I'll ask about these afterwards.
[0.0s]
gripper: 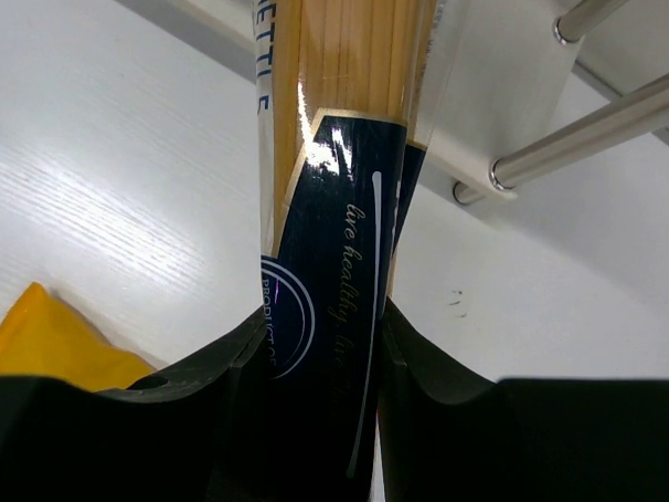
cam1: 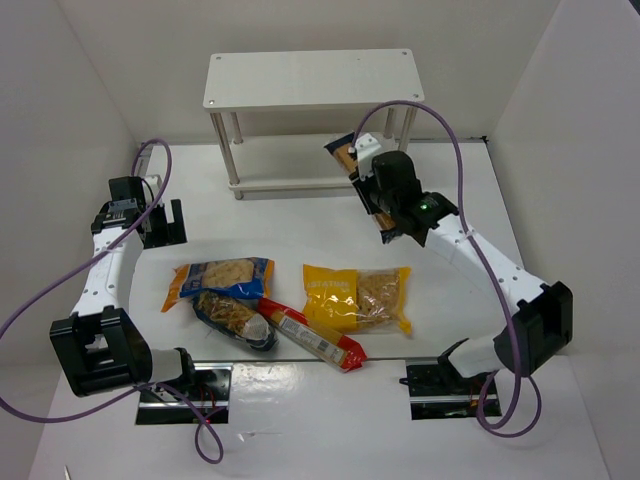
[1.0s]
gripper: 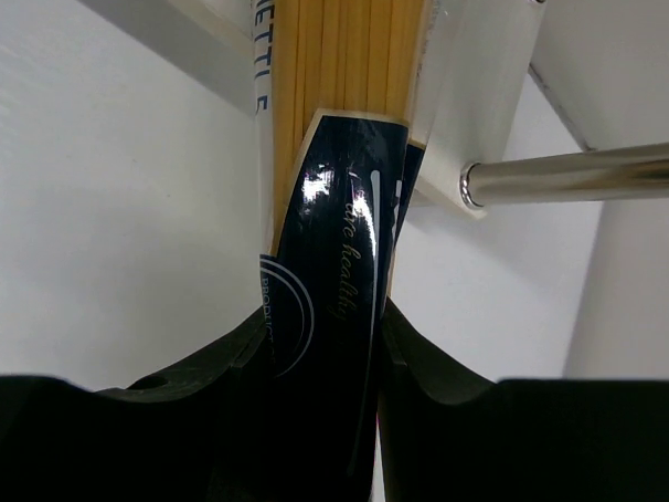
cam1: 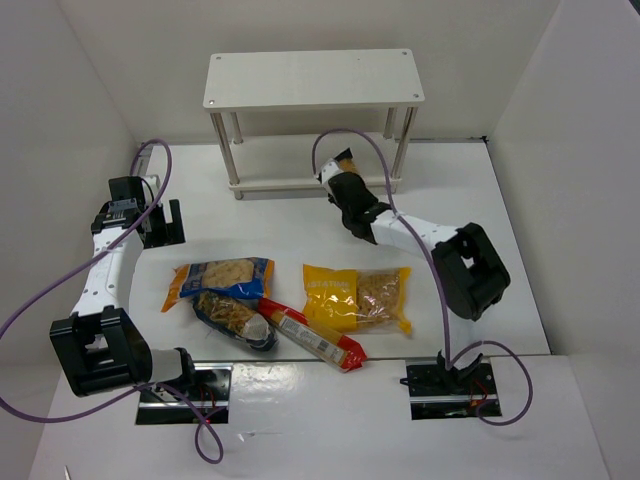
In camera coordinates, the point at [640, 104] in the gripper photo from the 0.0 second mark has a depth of 0.228 m.
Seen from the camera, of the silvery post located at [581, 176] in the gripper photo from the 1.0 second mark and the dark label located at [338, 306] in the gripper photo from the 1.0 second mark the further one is the silvery post.
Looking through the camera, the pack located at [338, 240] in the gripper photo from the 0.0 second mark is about 0.096 m away.
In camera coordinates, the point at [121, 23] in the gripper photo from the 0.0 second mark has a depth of 0.363 m.
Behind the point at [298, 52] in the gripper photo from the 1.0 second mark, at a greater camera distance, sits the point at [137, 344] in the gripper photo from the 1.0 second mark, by 0.119 m.
